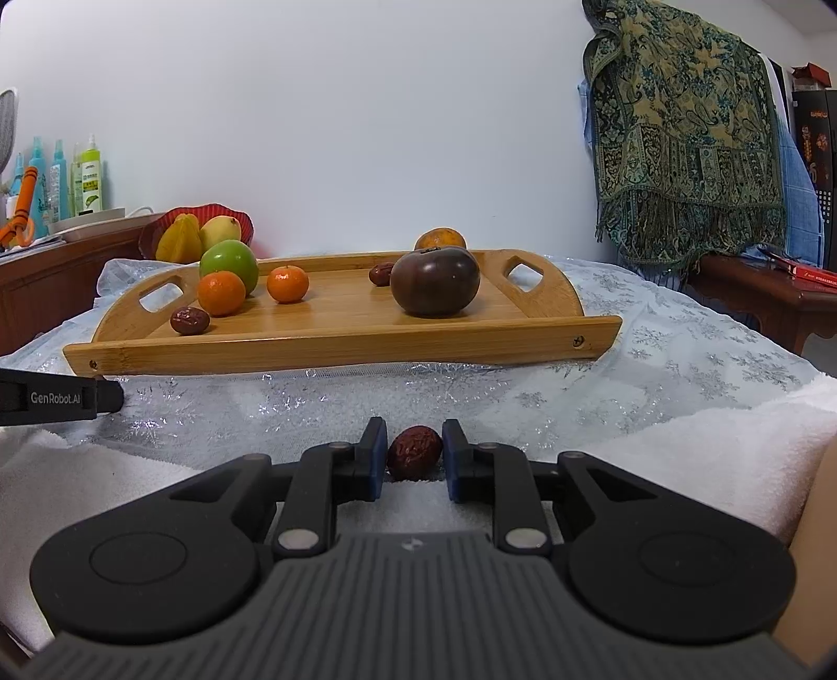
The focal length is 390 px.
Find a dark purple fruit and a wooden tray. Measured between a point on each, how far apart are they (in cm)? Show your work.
Dark purple fruit: pixel (431, 282), depth ≈ 26.0 cm
Wooden tray: pixel (332, 331), depth ≈ 20.8 cm
Gap across the image ≈ 6.5 cm
Depth gap = 26.0 − 20.8 = 5.2 cm
Straight-line distance = √(gap across the image² + depth gap²) = √(6.5² + 5.2²) = 8.3 cm
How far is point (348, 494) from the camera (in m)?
0.095
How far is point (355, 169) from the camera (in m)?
0.711
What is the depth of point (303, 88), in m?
0.646
